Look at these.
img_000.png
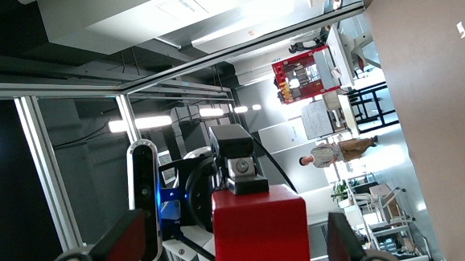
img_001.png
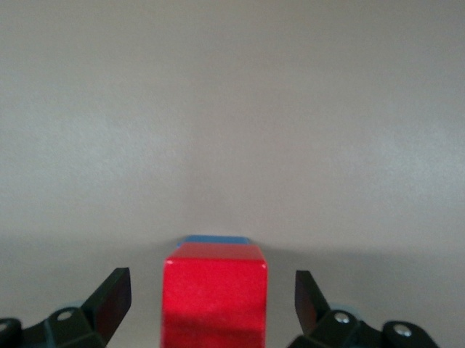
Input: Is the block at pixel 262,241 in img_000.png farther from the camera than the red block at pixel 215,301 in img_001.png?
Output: yes
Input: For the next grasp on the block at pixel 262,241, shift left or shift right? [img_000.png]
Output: right
